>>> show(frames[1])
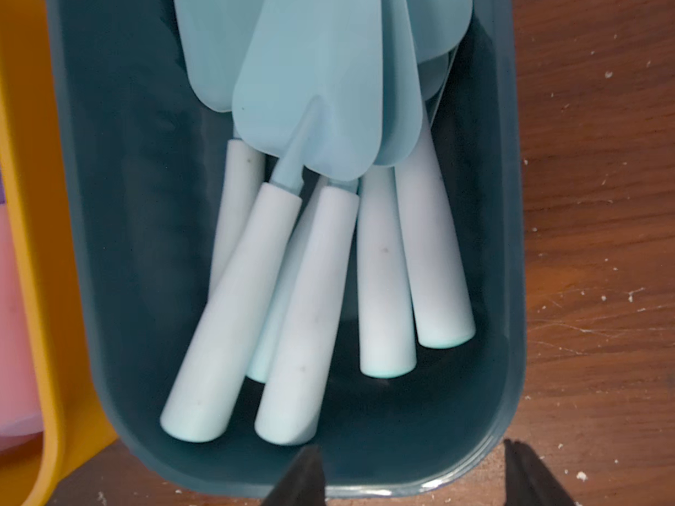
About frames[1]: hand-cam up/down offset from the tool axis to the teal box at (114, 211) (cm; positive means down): -3.5
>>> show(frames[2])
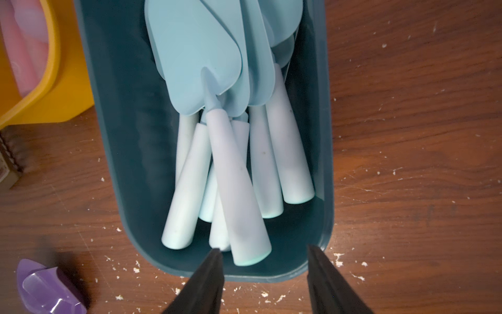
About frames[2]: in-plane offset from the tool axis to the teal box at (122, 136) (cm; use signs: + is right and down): -11.2, -3.8
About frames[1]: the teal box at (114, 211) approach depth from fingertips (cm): 8.1
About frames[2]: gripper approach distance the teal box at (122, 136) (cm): 7.1
